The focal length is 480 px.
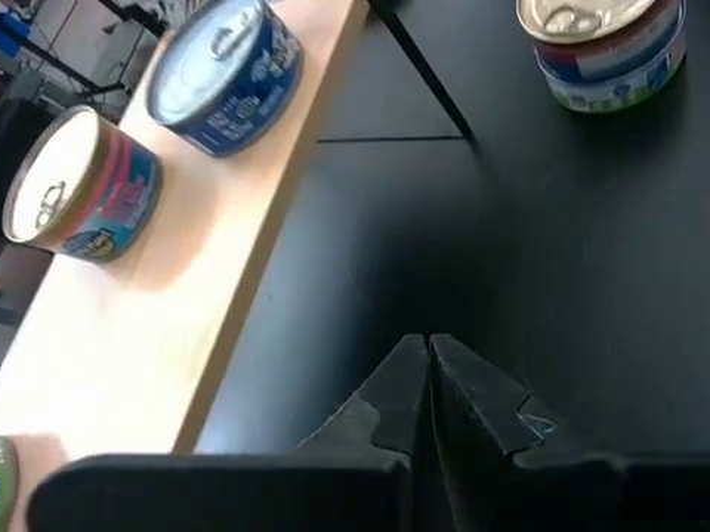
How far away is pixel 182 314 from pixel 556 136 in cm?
26.1

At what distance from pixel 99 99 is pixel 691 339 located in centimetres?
329.8

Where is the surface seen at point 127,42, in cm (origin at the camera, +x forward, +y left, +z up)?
(291.7, 134.0, 132.8)

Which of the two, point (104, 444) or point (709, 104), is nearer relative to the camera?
point (104, 444)

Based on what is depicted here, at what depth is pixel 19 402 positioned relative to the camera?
29.5cm

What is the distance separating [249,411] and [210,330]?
0.191m

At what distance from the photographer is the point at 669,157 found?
271 mm

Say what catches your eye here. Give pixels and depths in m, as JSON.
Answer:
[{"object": "shelf", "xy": [188, 309], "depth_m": 0.236}]

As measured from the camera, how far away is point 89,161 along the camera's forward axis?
0.256 metres

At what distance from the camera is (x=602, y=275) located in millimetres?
270

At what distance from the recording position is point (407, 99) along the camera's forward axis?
41.4 centimetres

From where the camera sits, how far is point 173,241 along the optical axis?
264mm

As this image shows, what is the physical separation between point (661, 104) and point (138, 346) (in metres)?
0.333

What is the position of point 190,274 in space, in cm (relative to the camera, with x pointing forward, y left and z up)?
(24.5, 8.2, -0.4)

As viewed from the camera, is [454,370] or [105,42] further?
[105,42]

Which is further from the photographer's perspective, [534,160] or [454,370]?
[534,160]

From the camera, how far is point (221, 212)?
0.250 m

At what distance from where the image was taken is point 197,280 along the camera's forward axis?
240mm
